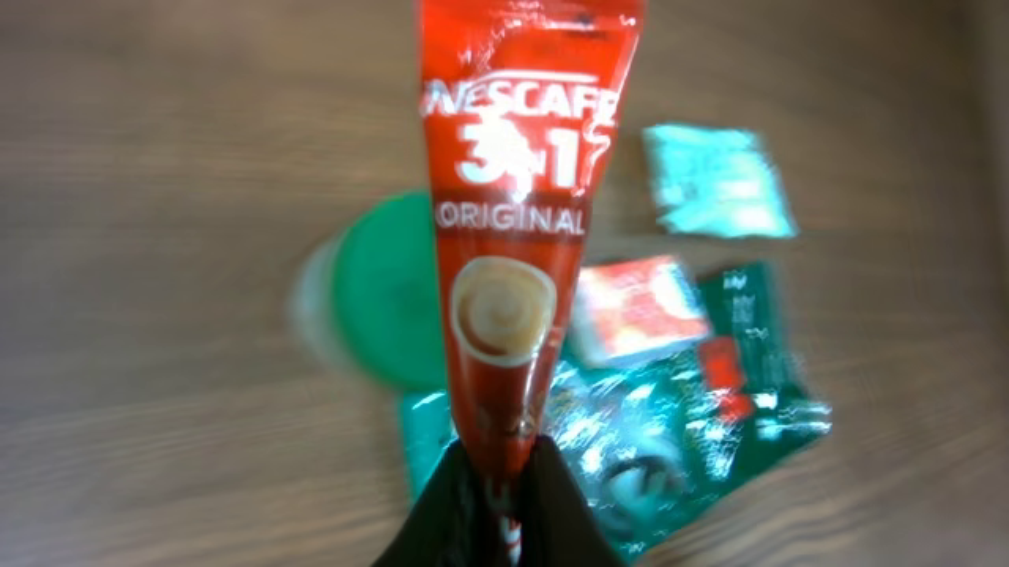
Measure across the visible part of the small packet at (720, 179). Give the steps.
Real span ≈ 7.7 cm
Endpoints: (720, 129), (720, 237)
Span in pixels = 237 - 129 = 108 px
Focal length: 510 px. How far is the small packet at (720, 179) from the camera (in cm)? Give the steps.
Distance from the camera = focal length × real span / span in pixels = 510 × 7.7 / 108 = 36.4 cm
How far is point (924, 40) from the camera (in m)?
0.629
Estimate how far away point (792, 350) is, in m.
0.410
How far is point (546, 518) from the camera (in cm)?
6.7
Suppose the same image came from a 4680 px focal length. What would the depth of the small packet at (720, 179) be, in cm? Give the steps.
Distance from the camera = focal length × real span / span in pixels = 4680 × 7.7 / 108 = 333.7 cm
